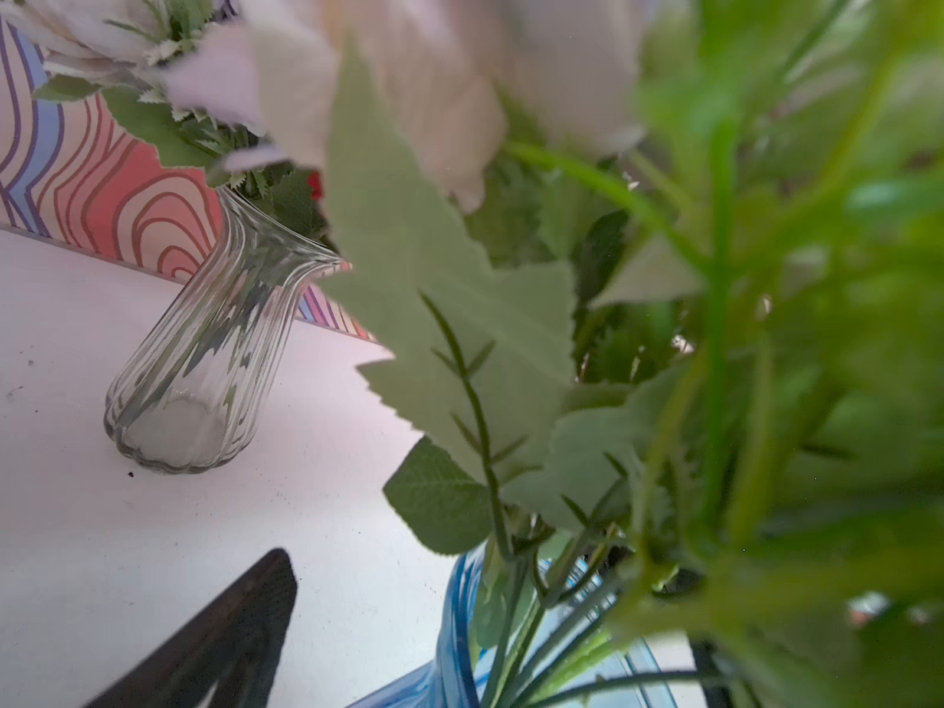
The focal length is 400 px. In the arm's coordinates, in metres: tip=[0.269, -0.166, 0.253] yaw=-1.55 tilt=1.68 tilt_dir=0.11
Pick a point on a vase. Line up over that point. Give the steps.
Vase: at (184, 399)
Going straight down, the gripper lands: below the image
Offset right in the image ≈ -0.143 m
Offset up in the image ≈ 0.186 m
Image right, in the arm's axes = (cos(yaw), sin(yaw)) = (cos(-1.55), sin(-1.55)) = (0.021, -1.000)
Image up, in the arm's axes = (-sin(yaw), cos(yaw)) = (1.000, 0.021)
Move = offset right · image right + offset up · image up = -0.143 · (0.021, -1.000) + 0.186 · (1.000, 0.021) = (0.183, 0.147) m
Goal = tip + move = (0.269, -0.166) + (0.183, 0.147) = (0.452, -0.019) m
Length of the move = √(0.183² + 0.147²) = 0.235 m
Lined up before the move (within 0.02 m)? 0.235 ≥ 0.02, so no
